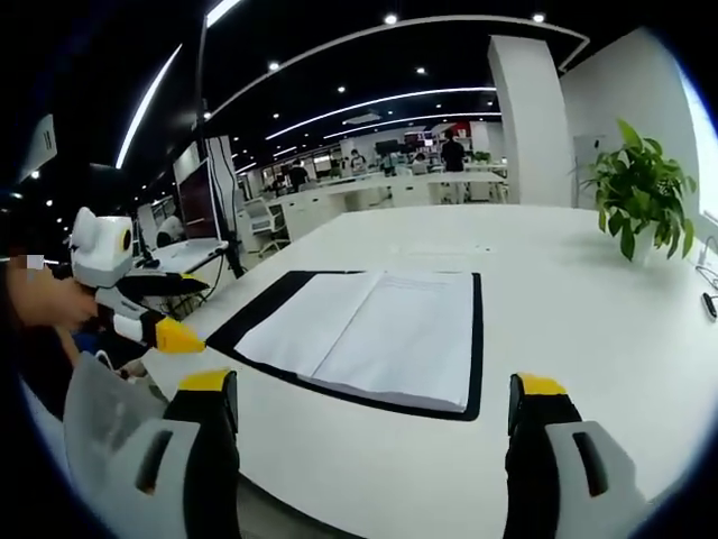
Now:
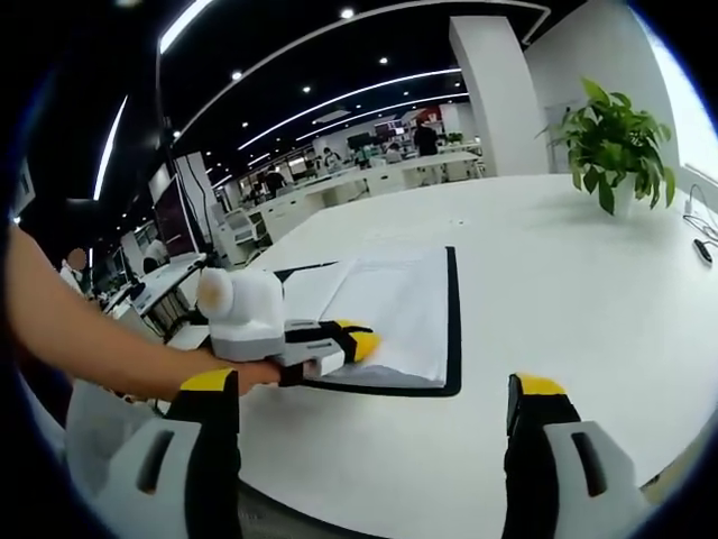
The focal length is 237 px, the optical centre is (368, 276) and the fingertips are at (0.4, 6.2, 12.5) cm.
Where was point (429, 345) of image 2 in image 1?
[453, 370]
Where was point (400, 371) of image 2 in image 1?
[423, 393]
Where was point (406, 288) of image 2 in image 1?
[432, 309]
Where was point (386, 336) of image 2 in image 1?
[410, 356]
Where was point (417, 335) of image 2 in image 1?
[442, 359]
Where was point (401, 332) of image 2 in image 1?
[425, 355]
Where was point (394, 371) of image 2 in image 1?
[417, 392]
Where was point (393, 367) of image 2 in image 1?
[416, 389]
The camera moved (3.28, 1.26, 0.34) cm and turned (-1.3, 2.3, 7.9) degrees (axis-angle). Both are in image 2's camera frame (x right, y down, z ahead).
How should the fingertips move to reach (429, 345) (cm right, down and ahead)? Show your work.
Match in image 1: (453, 370)
Lens distortion: too large to triangulate
Depth by eye ≈ 24.0 cm
Right of the camera ≈ 6.5 cm
Down from the camera ≈ 7.4 cm
From the fingertips = (right, down, depth) - fingertips = (6.5, 7.4, 24.0) - (0.4, 6.2, 12.5) = (6.1, 1.2, 11.5) cm
Would the fingertips close on that exact spot? no
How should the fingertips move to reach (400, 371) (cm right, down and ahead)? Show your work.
Match in image 1: (423, 393)
Lens distortion: too large to triangulate
Depth by eye ≈ 21.9 cm
Right of the camera ≈ 3.1 cm
Down from the camera ≈ 9.4 cm
From the fingertips = (right, down, depth) - fingertips = (3.1, 9.4, 21.9) - (0.4, 6.2, 12.5) = (2.7, 3.2, 9.4) cm
Would the fingertips close on that exact spot? no
